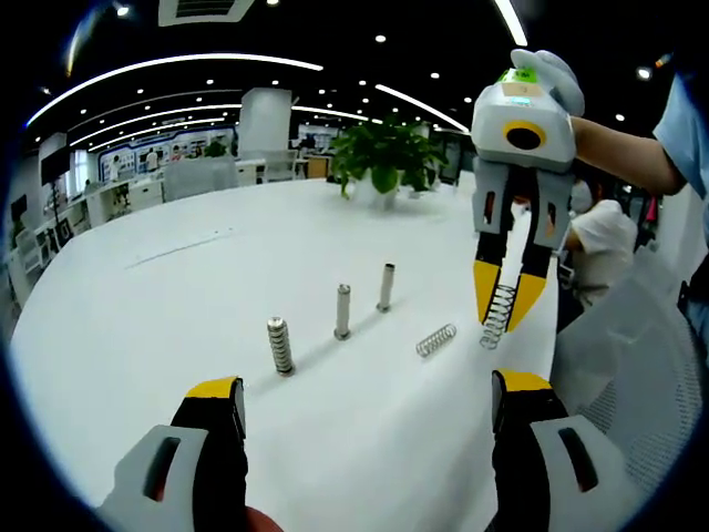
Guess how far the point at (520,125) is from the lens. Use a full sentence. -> The depth of the point at (520,125) is 0.096 metres.
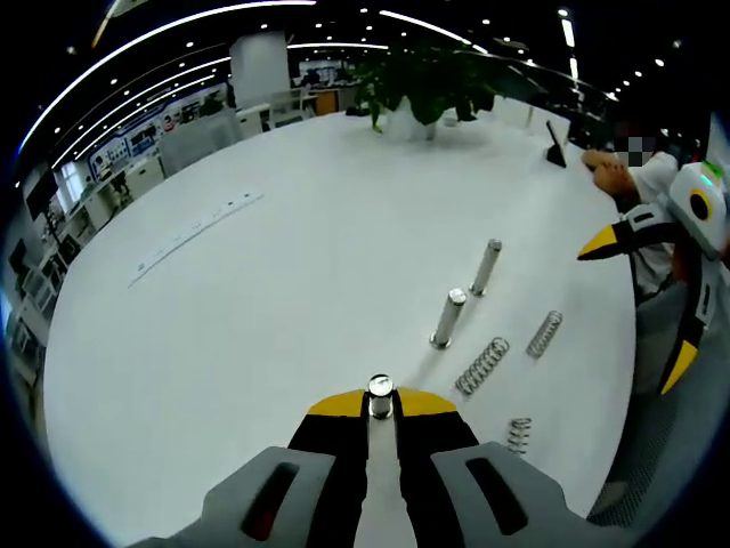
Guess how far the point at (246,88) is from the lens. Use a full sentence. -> The depth of the point at (246,88) is 2.978 metres.
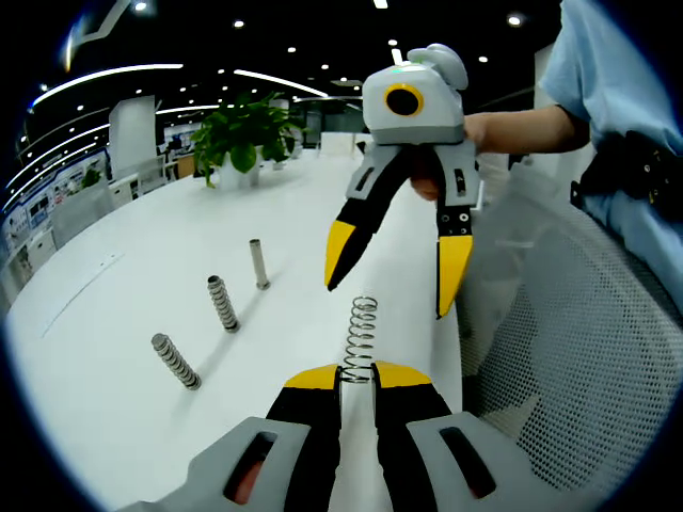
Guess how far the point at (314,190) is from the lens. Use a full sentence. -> The depth of the point at (314,190) is 0.607 metres.
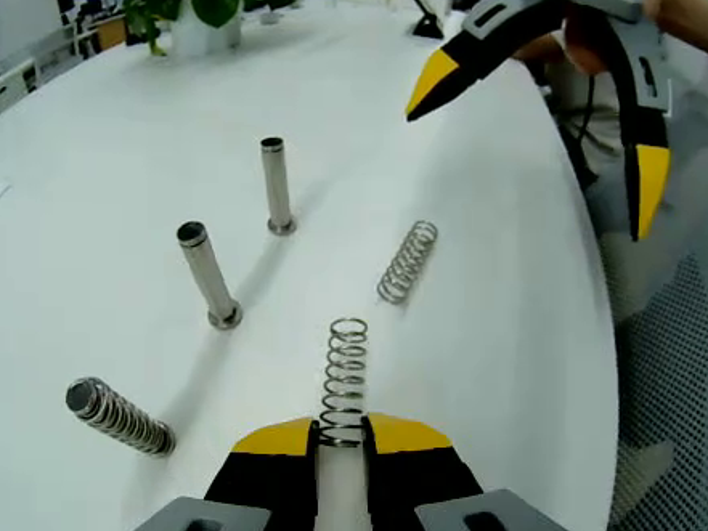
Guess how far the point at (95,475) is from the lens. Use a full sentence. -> The depth of the point at (95,475) is 0.098 metres.
